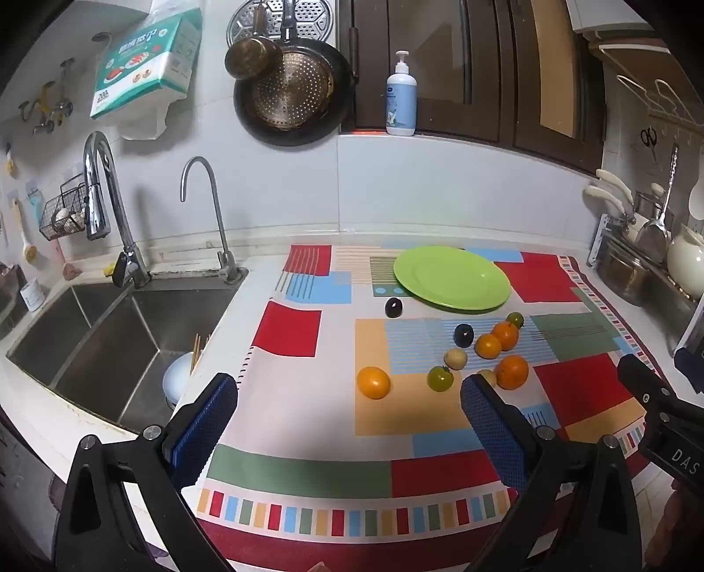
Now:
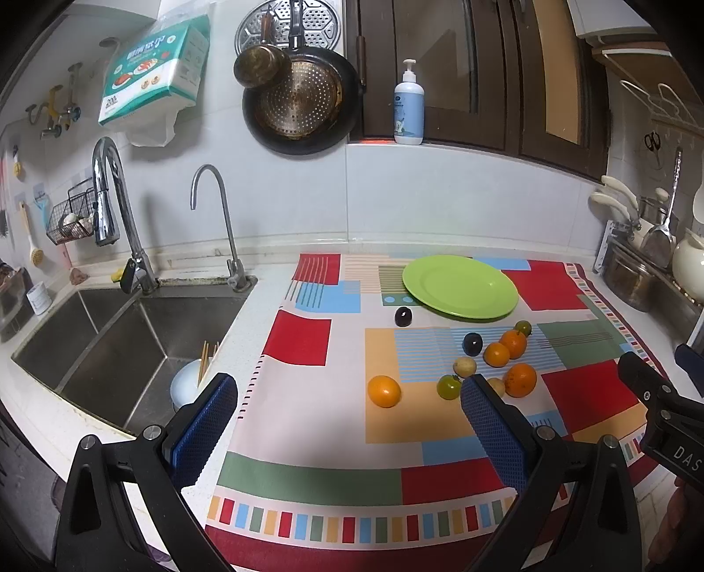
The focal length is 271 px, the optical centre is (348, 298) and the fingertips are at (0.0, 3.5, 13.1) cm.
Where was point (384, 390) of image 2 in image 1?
[373, 381]
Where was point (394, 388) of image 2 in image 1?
[383, 379]
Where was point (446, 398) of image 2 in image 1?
[437, 389]
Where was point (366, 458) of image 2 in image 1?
[355, 450]
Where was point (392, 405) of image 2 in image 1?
[381, 396]
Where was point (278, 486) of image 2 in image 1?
[266, 478]
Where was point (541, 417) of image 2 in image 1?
[533, 410]
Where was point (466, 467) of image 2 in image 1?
[458, 459]
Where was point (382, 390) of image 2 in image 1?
[371, 381]
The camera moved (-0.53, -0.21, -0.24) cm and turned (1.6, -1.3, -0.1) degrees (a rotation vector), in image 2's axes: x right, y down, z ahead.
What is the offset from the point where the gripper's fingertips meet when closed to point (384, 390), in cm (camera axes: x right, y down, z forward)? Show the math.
In image 1: (373, 381)
Lens distortion: small
Corrected for the turn = (373, 381) rotated by (-1.6, 1.3, 0.1) degrees = (379, 390)
Shift in x = 379 − 384 = -5 px, too small to triangulate
Depth by eye ≈ 26.3 cm
Right of the camera ≈ 3.6 cm
Down from the camera ≈ 9.4 cm
From the fingertips = (right, down, depth) − fingertips = (3.6, 9.4, 26.3) − (0.0, 3.5, 13.1) = (3.6, 5.9, 13.2) cm
Would the fingertips close on that exact spot? no
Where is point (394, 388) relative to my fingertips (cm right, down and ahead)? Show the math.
In image 1: (383, 379)
Lens distortion: small
Corrected for the turn = (383, 379) rotated by (-1.6, 1.3, 0.1) degrees = (389, 388)
Shift in x = 389 − 394 = -5 px, too small to triangulate
Depth by eye ≈ 26.5 cm
Right of the camera ≈ 4.6 cm
Down from the camera ≈ 9.2 cm
From the fingertips = (right, down, depth) − fingertips = (4.6, 9.2, 26.5) − (0.0, 3.5, 13.1) = (4.6, 5.7, 13.4) cm
Would the fingertips close on that exact spot? no
